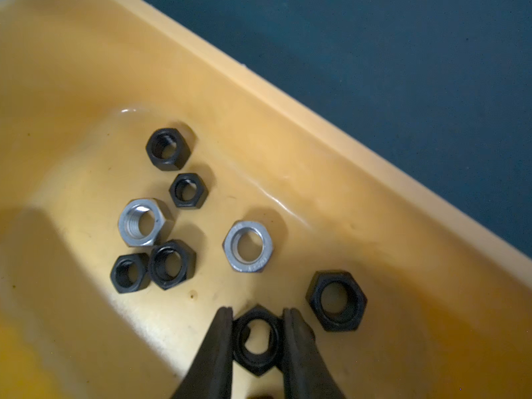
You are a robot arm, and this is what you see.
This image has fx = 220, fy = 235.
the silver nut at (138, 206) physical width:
2.8 centimetres
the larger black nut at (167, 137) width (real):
2.2 centimetres
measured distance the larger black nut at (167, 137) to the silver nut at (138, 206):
4.0 centimetres
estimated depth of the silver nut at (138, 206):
12.0 centimetres
